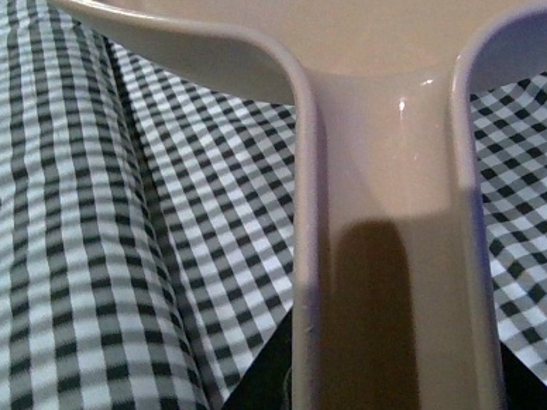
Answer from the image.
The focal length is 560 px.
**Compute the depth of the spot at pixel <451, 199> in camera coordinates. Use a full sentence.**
Seen from the camera, the spot at pixel <451, 199> lies at a depth of 9 cm.

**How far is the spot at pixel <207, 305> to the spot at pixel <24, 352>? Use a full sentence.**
Taking depth into account, the spot at pixel <207, 305> and the spot at pixel <24, 352> are 13 cm apart.

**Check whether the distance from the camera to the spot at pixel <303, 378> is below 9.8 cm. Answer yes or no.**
yes

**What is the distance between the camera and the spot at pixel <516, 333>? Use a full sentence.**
From the viewpoint of this photo, the spot at pixel <516, 333> is 32 cm away.

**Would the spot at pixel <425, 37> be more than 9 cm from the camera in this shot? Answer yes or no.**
yes

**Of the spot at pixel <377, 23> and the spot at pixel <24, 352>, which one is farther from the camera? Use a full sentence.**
Between the spot at pixel <24, 352> and the spot at pixel <377, 23>, the object deeper in the scene is the spot at pixel <24, 352>.

